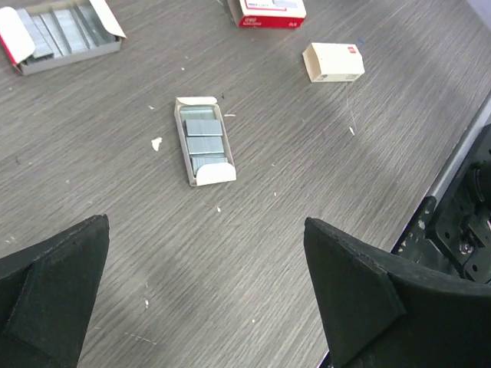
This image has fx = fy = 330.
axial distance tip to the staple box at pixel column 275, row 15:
22 centimeters
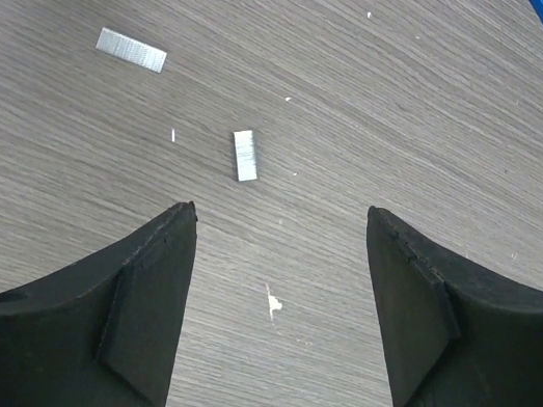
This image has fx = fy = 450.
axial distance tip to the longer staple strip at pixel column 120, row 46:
11 centimeters
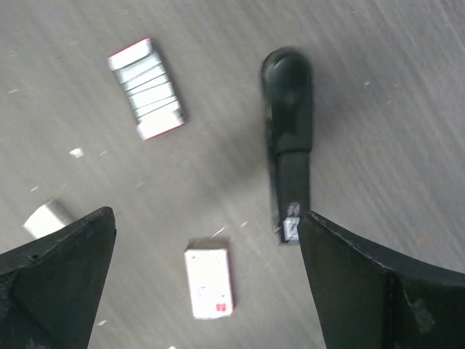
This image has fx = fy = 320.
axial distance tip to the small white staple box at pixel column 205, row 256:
4 centimeters
